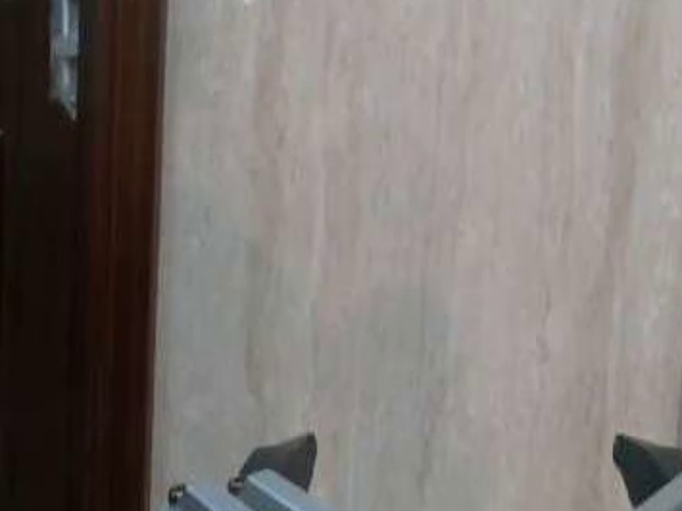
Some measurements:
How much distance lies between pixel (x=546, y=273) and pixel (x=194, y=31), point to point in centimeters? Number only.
36.4
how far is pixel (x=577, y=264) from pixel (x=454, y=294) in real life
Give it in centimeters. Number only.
12.3
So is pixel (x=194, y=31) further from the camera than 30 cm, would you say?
yes
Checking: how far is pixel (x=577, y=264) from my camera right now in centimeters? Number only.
57.6
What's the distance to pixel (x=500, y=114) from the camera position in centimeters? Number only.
56.7
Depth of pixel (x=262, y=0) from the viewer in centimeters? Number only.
56.9
